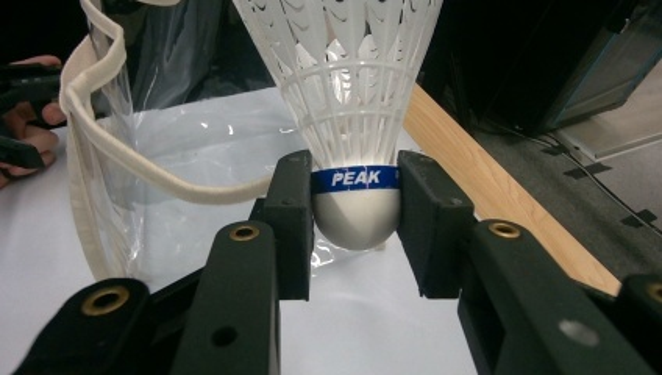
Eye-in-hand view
Along the viewing direction, how far away is the spot at x=200, y=33? -> Estimated at 13.6 in.
I need to know: is the spot at x=144, y=197 over 30 in from the camera? -> No
So how far away from us is the spot at x=509, y=199 in this picture? -> About 16.5 in.
What's the distance between the spot at x=522, y=139 and the spot at x=509, y=199? -> roughly 50.0 in
Could you estimate how far the spot at x=456, y=97 is from the camera? -> Close to 56.7 in.
Depth to the spot at x=576, y=199, please. -> 50.7 in or so.
how far away is the spot at x=522, y=139 from the camera in this shot -> 59.1 in.
